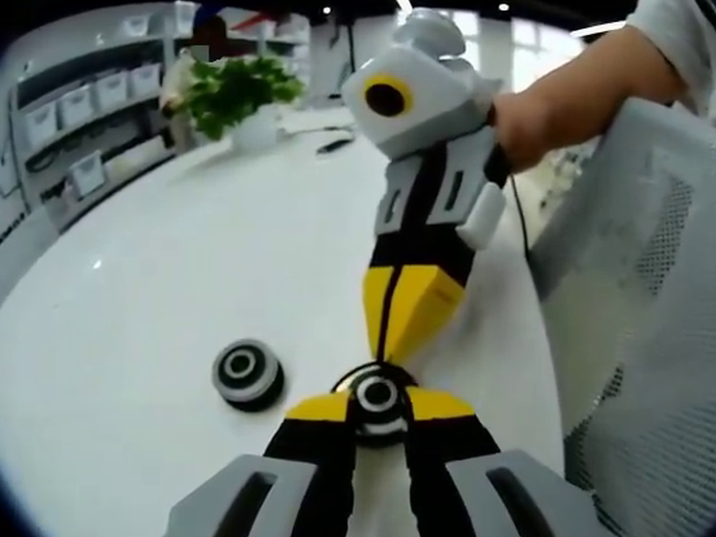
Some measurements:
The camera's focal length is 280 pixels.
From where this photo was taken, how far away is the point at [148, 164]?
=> 172.4 centimetres
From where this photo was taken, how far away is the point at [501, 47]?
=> 300.2 centimetres
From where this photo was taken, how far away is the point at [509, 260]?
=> 22.6 centimetres
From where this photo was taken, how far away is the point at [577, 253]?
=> 18.2 centimetres
